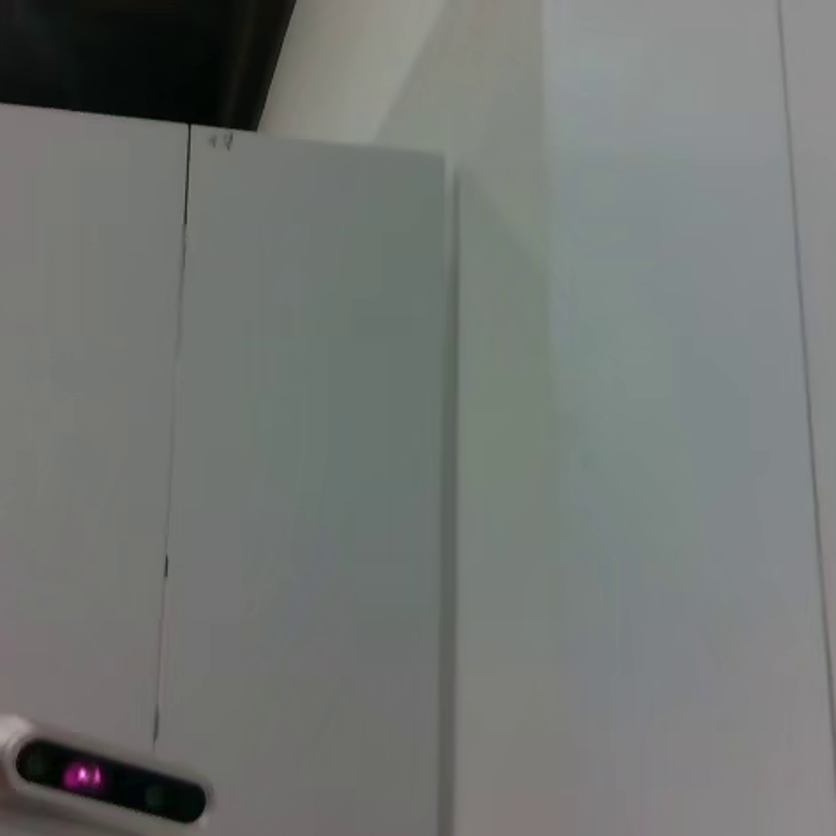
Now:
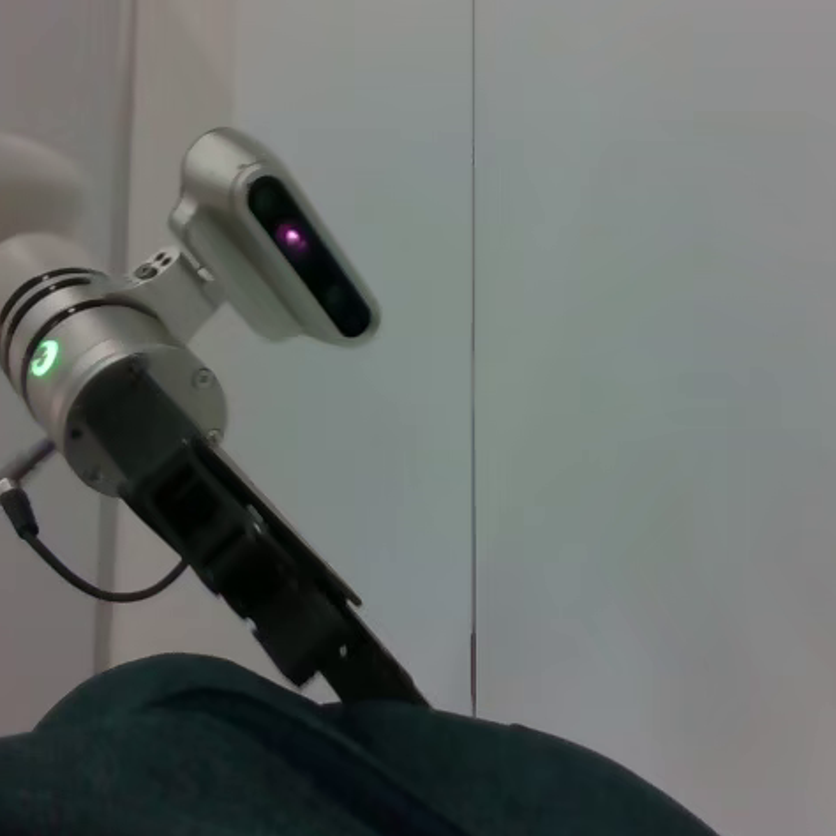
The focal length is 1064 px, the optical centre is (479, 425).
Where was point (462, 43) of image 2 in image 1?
[795, 220]
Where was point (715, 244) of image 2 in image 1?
out of view
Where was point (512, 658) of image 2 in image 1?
out of view
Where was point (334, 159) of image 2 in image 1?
[661, 344]
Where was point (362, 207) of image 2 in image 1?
[694, 394]
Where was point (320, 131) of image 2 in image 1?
[645, 316]
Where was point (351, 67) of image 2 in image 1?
[675, 251]
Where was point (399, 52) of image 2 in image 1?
[725, 233]
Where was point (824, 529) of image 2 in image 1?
out of view
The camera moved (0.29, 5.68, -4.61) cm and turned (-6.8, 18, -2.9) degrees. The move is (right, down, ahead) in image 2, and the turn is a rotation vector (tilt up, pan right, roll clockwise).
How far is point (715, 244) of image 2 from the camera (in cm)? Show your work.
In image 1: out of view, so can't triangulate
Depth by eye ~ 57.0 cm
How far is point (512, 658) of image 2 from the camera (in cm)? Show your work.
In image 1: out of view, so can't triangulate
Depth by eye ~ 67.8 cm
